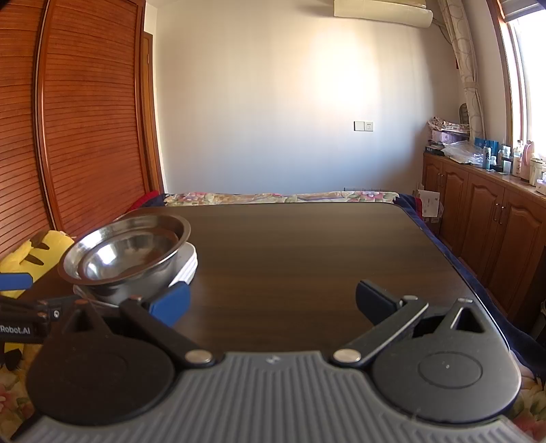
Please report how much more distance separates the camera from the spot at pixel 195,94 than from the spot at pixel 485,153.
A) 0.91 meters B) 1.38 meters C) 0.60 meters
A
Farther one, the spot at pixel 227,187 or the spot at pixel 402,164?
A) the spot at pixel 227,187 B) the spot at pixel 402,164
A
From the camera's point of view, how much farther is the spot at pixel 172,104 than the spot at pixel 346,240?
A) 5.47 meters B) 3.06 meters C) 1.71 meters D) 9.77 meters
C
How far from the camera would you say the spot at pixel 220,33 is?
A) 1.80 meters B) 3.82 meters
A
how far is the spot at pixel 485,153 from the spot at pixel 195,94 in real life
A) 1.14 meters B) 2.40 meters C) 5.08 meters D) 10.73 meters
B
Now find how far the spot at pixel 346,240 is from the spot at pixel 402,164.
A) 0.30 meters B) 2.03 meters C) 1.07 meters D) 0.56 meters
B
how far apart the spot at pixel 172,104 and the spot at pixel 227,187
A) 1.01 meters B) 1.62 meters C) 4.23 meters D) 2.62 meters
A
